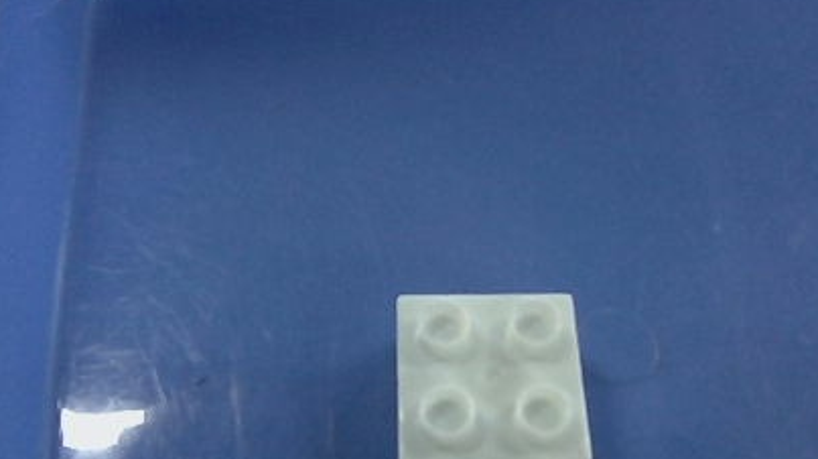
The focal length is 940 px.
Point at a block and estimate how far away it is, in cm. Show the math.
Location: (490, 376)
Edge pixels: (397, 385), (580, 382)
Size in pixels = √((580 - 397)² + (385 - 382)²) = 183 px
Physical size ≈ 3.1 cm
Depth = focal length × physical size / size in pixels = 940 × 3.1 / 183 = 15.9 cm
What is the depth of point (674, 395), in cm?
18.4
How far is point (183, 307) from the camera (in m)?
0.191
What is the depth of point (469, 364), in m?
0.164
